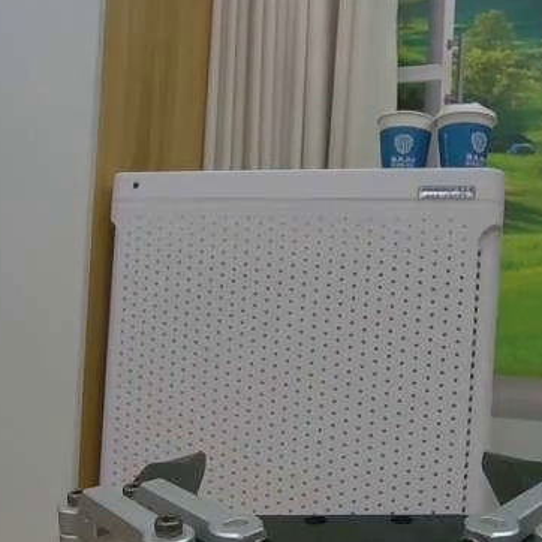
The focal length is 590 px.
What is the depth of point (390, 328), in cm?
75.5
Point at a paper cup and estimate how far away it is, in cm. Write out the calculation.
Position in the image: (405, 129)
Edges: (381, 139), (430, 139)
Apparent span = 430 − 381 = 49 px
Actual span ≈ 7.3 cm
Depth = focal length × actual span ÷ apparent span = 590 × 7.3 ÷ 49 = 87.9 cm
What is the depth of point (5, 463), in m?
0.889
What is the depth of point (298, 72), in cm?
114.1
